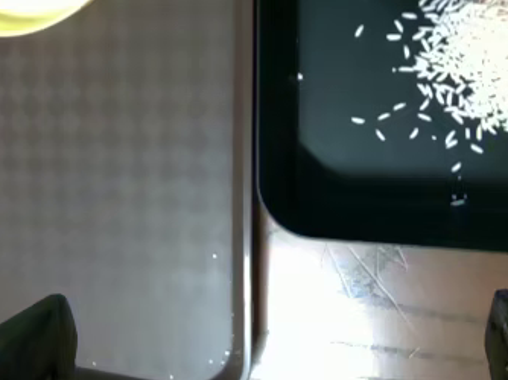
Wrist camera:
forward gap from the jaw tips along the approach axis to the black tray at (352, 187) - 15 centimetres
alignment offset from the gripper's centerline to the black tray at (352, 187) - right by 4 centimetres, down by 5 centimetres
